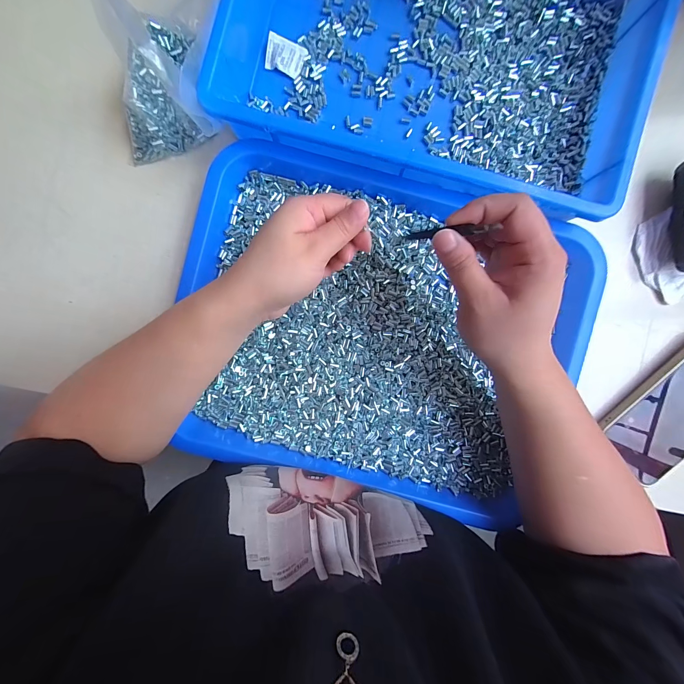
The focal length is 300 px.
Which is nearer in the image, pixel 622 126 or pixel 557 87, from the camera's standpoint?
pixel 622 126

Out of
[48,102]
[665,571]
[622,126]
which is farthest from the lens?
[48,102]

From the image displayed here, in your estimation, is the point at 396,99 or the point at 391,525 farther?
the point at 396,99

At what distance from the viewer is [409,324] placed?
299 millimetres

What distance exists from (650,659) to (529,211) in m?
0.262

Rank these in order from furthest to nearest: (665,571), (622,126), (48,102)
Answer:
1. (48,102)
2. (622,126)
3. (665,571)

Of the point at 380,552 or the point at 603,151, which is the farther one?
the point at 603,151

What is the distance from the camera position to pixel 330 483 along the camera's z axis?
0.850ft

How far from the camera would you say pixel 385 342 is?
291 millimetres

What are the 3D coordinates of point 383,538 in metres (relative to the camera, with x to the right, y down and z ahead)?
(0.031, 0.147, 0.224)

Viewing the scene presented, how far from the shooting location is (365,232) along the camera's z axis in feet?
0.728

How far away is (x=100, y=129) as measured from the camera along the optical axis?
301 millimetres

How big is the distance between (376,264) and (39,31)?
40.9cm

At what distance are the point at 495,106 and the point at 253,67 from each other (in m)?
0.246

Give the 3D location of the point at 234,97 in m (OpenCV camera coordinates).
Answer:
(-0.108, -0.246, 0.301)

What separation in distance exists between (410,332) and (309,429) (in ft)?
0.461

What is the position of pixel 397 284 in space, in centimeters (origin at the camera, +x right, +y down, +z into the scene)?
(5.5, -5.8, 29.9)

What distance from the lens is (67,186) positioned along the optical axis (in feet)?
0.999

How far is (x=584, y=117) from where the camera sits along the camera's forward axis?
0.294 metres

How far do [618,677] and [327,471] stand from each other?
0.222 m

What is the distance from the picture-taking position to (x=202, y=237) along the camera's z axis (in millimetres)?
278

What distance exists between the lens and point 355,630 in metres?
0.165

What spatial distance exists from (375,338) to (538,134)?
10.29 inches
